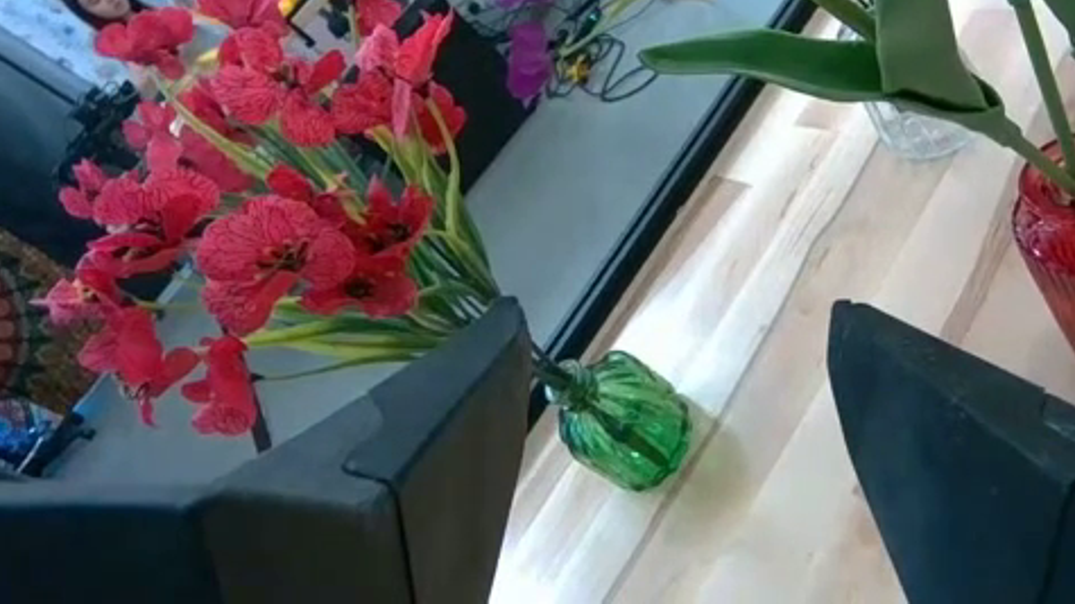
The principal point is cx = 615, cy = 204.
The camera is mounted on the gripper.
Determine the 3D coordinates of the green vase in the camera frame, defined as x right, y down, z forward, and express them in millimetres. (3, 114, 410)
